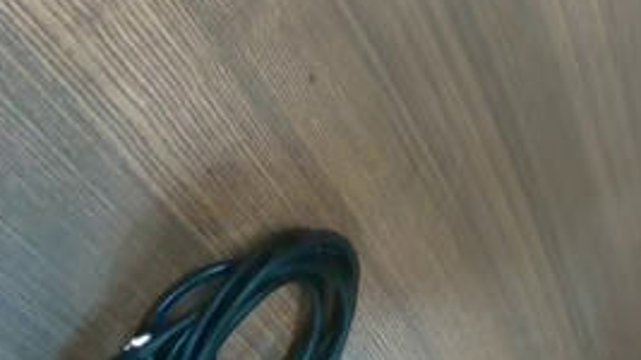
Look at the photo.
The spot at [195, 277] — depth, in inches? The camera is 12.7 in from the spot at [195, 277].
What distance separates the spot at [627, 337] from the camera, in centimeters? 60.9 cm.
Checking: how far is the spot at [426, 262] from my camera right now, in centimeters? Close to 42.2 cm.
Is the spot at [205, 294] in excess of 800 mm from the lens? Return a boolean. False
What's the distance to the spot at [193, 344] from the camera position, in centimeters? It's about 30.1 cm away.
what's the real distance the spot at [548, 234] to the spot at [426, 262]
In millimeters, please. Estimated: 104 mm.
